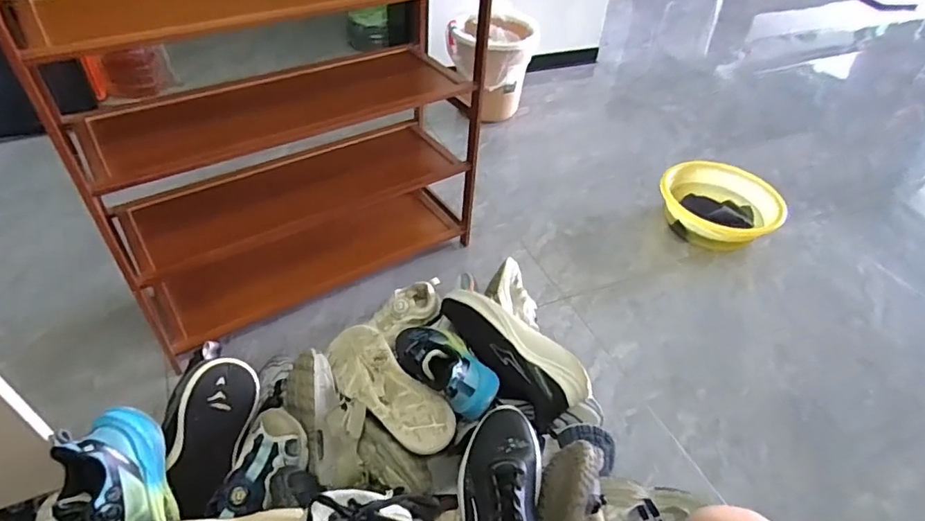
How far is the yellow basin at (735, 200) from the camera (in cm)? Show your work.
Opposite edges: (659, 182), (786, 219)
True span across the view ≈ 34.7 cm
Span in pixels = sqrt((786 - 659)^2 + (219 - 182)^2) = 132 px
Focal length ≈ 540 px
Distance = focal length * true span / span in pixels = 540 * 34.7 / 132 = 142.0 cm
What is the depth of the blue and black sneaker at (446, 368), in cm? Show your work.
Opposite edges: (402, 330), (491, 405)
True span across the view ≈ 19.4 cm
Span in pixels = sqrt((491 - 402)^2 + (405 - 330)^2) = 116 px
Distance = focal length * true span / span in pixels = 540 * 19.4 / 116 = 90.3 cm
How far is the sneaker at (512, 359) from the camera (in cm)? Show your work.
Opposite edges: (442, 299), (597, 424)
True span across the view ≈ 33.2 cm
Span in pixels = sqrt((597 - 442)^2 + (424 - 299)^2) = 199 px
Distance = focal length * true span / span in pixels = 540 * 33.2 / 199 = 90.1 cm
